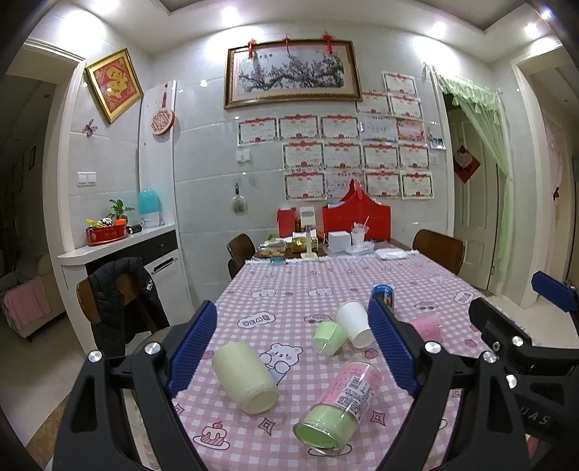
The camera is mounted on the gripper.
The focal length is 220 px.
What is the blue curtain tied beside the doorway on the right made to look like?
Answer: The curtain is pale green, not blue.
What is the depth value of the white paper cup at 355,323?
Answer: Around 40.1 centimeters.
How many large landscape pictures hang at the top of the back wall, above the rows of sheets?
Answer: There is one.
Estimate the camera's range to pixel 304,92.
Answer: Approximately 128.4 centimeters.
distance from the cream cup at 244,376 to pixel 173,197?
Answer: I'd say 155.3 centimeters.
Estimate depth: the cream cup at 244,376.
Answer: That's 26.2 centimeters.
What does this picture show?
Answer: A robot's black grippers reach toward a dining table with several cups lying on a patterned tablecloth, in a room with framed pictures and calendar-like sheets on the wall.
